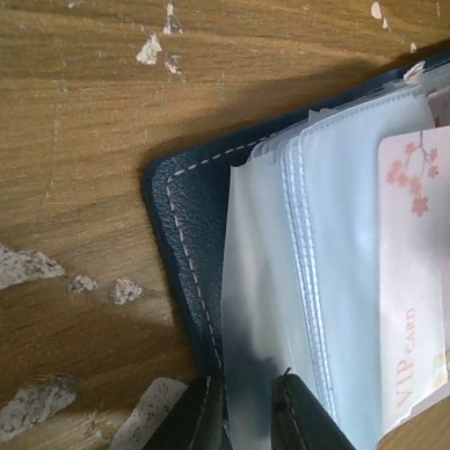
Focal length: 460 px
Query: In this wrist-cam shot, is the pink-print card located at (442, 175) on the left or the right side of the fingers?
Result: For the pink-print card located at (442, 175), it's right.
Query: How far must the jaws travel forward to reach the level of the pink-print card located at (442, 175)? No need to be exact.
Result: It's 2 inches.
